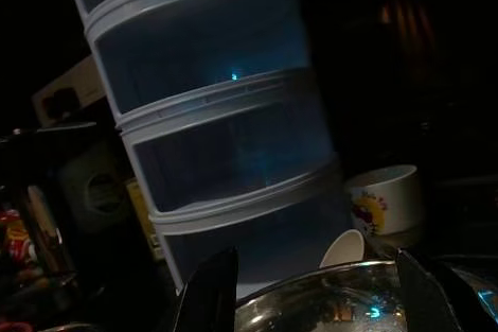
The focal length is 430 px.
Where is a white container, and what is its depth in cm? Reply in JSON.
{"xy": [169, 37], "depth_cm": 43.8}
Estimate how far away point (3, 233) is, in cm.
94.0
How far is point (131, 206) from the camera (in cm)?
72.3
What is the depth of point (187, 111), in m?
0.404
